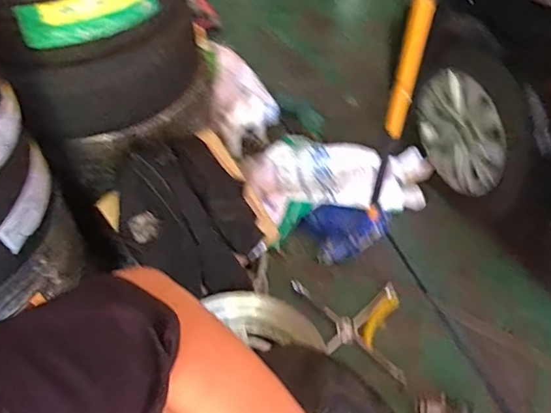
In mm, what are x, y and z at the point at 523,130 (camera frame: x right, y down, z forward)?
(814, -250, 1642)

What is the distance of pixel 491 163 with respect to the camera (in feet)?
5.854

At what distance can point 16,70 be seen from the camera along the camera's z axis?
1.223 meters

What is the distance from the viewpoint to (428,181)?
79.45 inches

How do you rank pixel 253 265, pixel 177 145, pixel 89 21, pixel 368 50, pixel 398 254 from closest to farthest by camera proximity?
pixel 89 21 → pixel 177 145 → pixel 253 265 → pixel 398 254 → pixel 368 50

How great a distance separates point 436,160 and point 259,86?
865 millimetres

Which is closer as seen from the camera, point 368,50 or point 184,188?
point 184,188

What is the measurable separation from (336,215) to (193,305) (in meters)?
1.494

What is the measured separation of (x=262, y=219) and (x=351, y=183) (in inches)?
21.21

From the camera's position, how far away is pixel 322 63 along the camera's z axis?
270.1cm

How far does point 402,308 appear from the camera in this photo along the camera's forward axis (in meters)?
1.697

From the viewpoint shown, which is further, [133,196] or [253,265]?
[253,265]

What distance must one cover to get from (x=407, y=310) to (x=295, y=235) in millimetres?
481

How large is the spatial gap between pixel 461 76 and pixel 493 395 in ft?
3.517

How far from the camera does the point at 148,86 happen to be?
4.625ft

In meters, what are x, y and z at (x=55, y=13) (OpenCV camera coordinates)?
(-0.536, -0.472, 1.169)

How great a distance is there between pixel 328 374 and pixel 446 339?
1.119 metres

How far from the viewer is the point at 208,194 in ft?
4.621

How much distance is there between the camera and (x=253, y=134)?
2176 mm

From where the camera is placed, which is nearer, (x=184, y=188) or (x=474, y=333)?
(x=184, y=188)

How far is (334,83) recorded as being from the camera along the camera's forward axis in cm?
267.6

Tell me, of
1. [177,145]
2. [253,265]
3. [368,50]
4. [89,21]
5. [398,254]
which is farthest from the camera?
[368,50]

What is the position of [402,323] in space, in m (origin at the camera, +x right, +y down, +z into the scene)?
(0.428, 0.395, 1.667)
